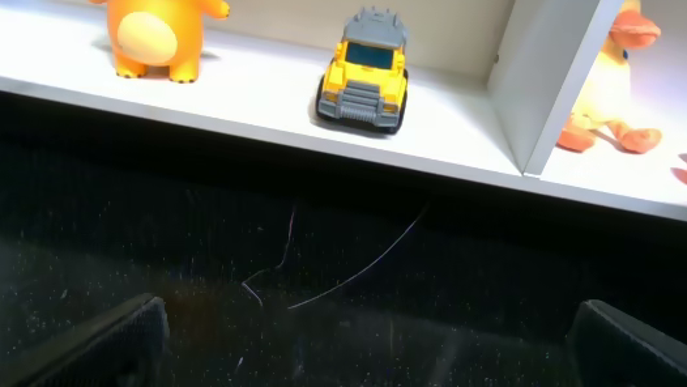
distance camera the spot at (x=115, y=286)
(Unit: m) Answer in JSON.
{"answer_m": 0.278}

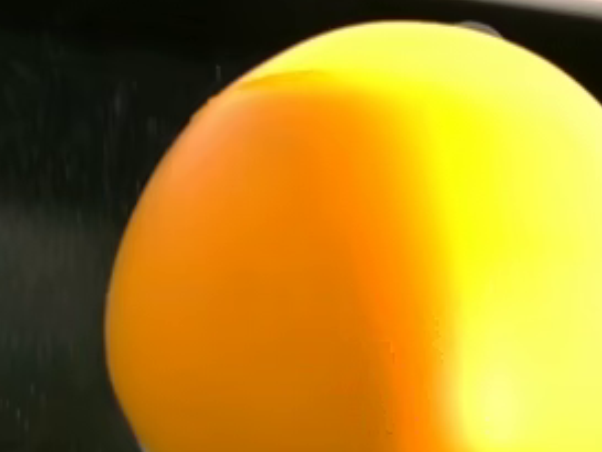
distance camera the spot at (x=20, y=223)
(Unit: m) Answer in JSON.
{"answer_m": 0.269}

